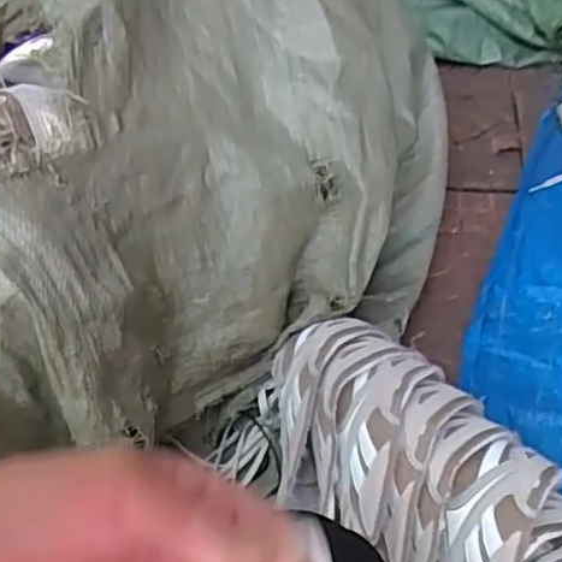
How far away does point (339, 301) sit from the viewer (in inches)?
31.37

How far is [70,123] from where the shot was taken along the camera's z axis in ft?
2.16

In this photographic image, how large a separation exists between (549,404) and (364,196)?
0.32 meters

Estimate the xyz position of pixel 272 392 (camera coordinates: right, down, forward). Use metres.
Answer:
(-0.010, 0.120, 0.776)

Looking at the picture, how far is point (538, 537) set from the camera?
0.59 meters

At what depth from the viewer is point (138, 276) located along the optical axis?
69.1cm

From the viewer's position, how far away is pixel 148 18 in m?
0.76

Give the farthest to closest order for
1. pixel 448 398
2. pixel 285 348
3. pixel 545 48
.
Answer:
pixel 545 48 > pixel 285 348 > pixel 448 398

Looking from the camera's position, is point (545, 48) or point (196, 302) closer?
point (196, 302)

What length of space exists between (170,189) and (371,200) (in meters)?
0.20

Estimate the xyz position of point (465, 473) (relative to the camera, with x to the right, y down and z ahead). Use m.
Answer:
(0.157, 0.168, 0.642)

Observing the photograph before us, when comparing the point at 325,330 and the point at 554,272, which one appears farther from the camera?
the point at 554,272

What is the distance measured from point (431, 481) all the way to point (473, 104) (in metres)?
0.80

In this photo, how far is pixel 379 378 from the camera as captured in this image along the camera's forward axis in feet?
2.31

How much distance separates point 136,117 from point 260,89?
0.473ft

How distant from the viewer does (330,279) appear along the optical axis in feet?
2.66

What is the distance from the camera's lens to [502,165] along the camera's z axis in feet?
3.79

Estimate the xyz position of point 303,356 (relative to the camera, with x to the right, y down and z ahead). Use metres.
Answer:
(0.022, 0.079, 0.754)

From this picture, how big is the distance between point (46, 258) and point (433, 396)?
1.203 ft

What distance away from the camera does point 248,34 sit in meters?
0.82

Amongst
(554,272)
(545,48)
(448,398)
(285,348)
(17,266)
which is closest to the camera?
(17,266)

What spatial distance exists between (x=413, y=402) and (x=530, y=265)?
0.39 m

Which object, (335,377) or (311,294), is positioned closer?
(335,377)
